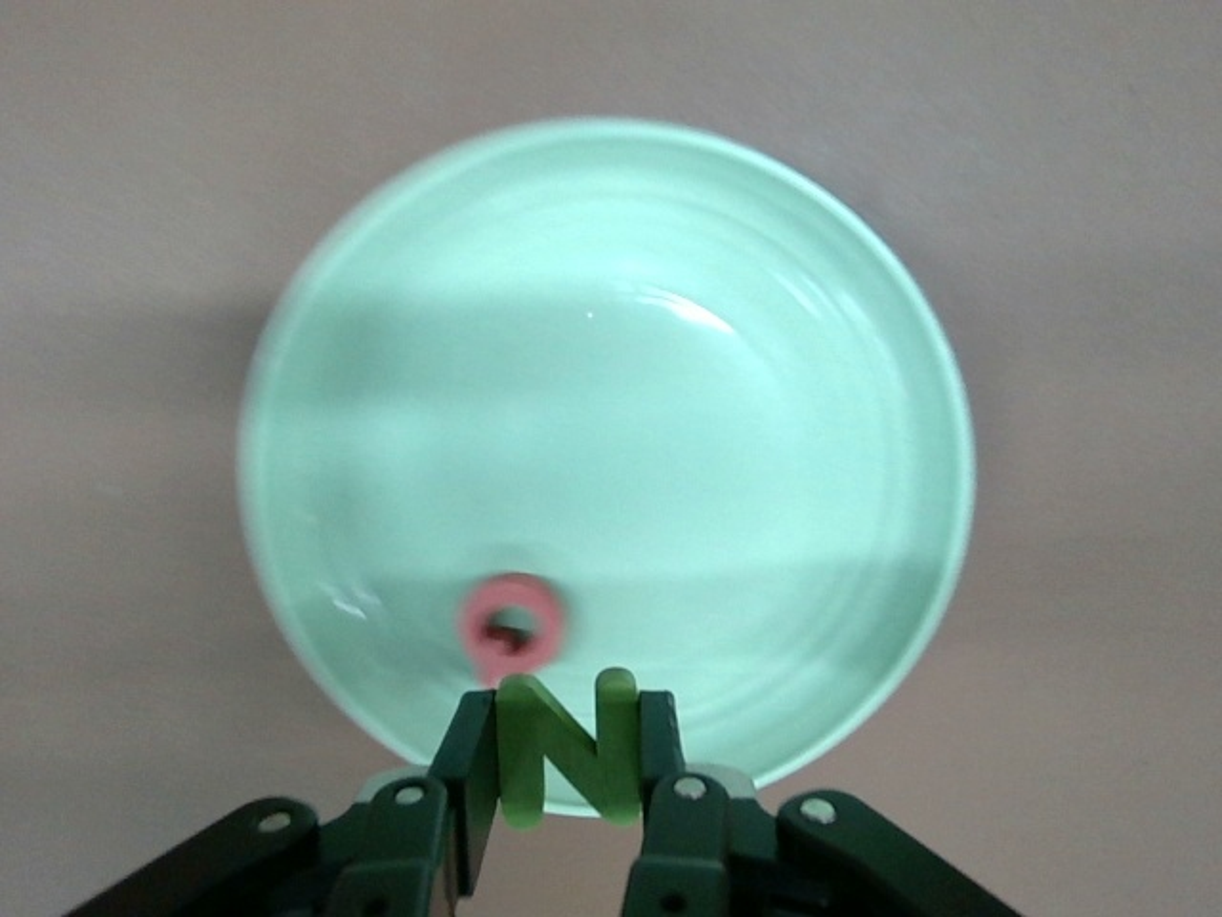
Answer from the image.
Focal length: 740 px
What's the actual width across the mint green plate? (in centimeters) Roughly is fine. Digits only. 19
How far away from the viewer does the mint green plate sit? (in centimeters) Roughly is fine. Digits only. 21
